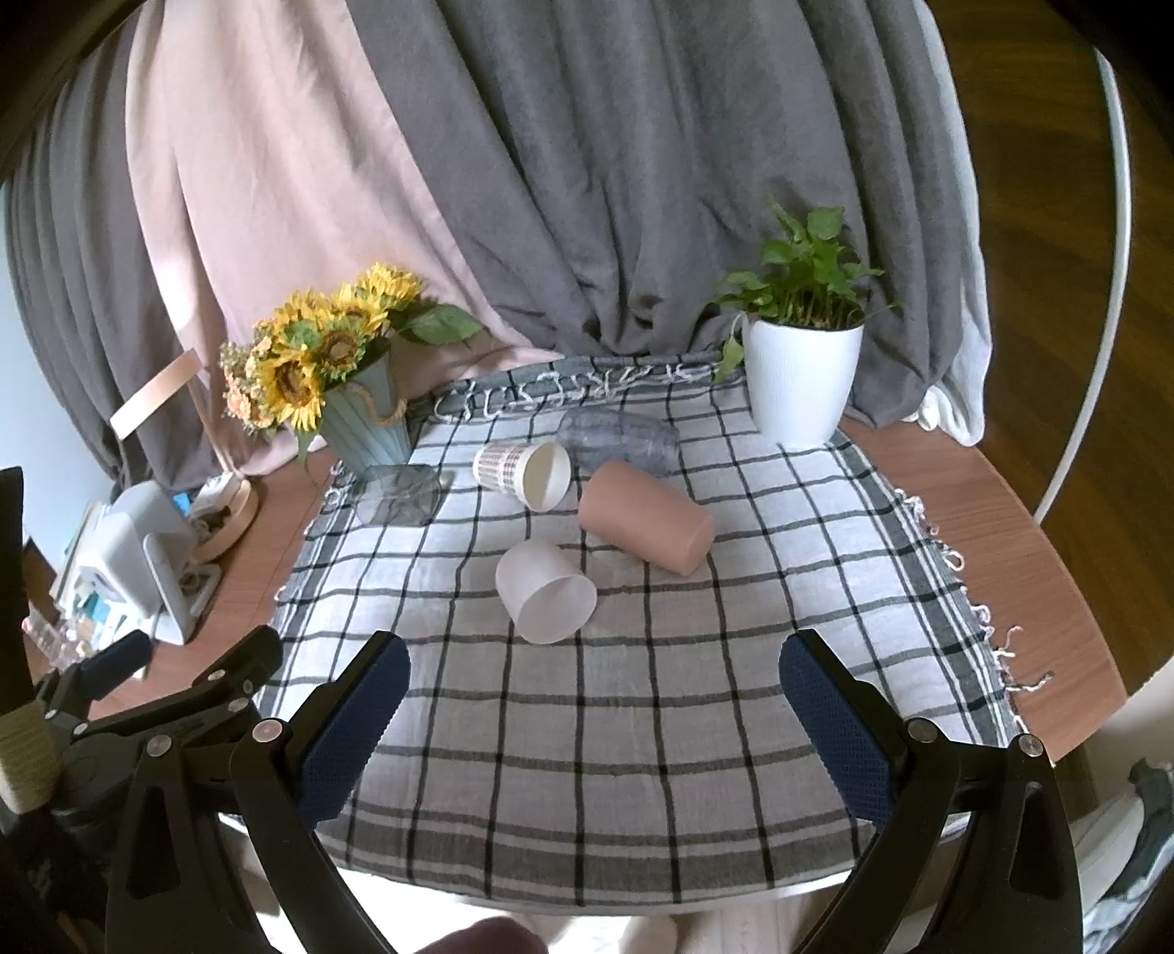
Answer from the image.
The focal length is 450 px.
Input: Does a 20 centimetres opening suffice to grasp the frosted white cup located at (548, 597) across its width? Yes or no?
Output: Yes.
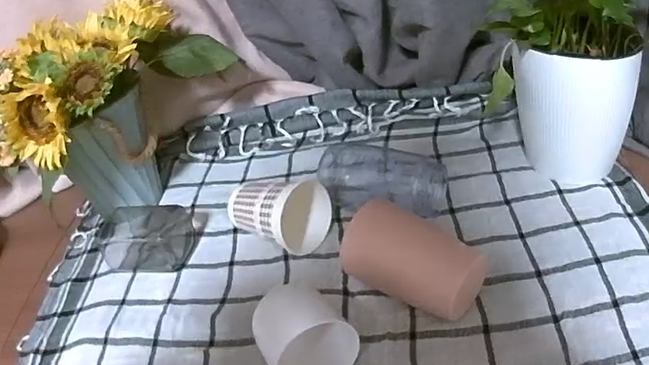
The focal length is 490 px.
Input: Does a 20 centimetres opening suffice to grasp the tan cup located at (398, 252) across its width? Yes or no?
Output: Yes.
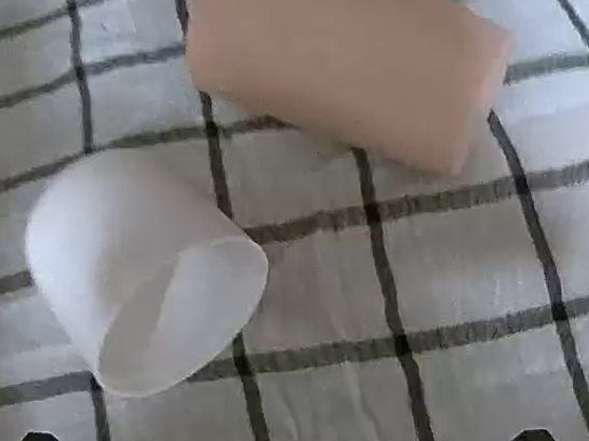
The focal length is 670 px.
Input: Does a 17 centimetres opening suffice to grasp the paper cup located at (152, 283) across its width? Yes or no?
Output: Yes.
